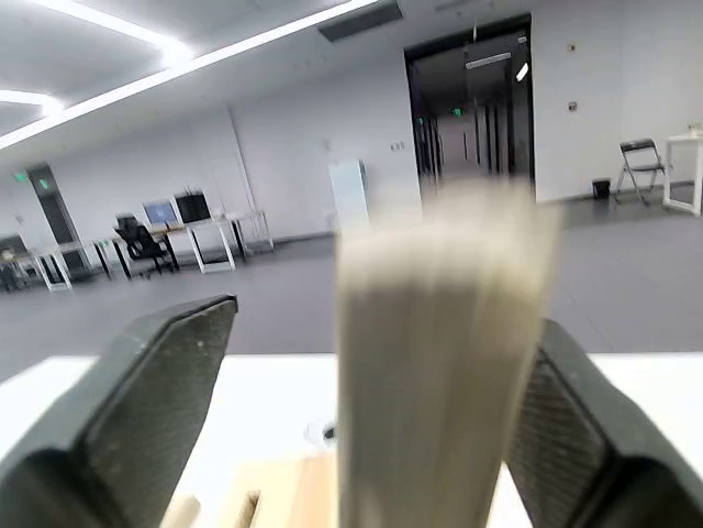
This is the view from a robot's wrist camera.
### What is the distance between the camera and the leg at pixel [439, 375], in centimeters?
about 5.5 centimeters

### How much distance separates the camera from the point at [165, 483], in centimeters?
about 6.7 centimeters

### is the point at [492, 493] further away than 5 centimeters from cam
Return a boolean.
true

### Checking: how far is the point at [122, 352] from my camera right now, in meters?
about 0.063 meters

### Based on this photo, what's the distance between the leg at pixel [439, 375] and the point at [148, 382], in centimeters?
about 5.3 centimeters

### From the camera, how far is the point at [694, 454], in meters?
about 0.243 meters

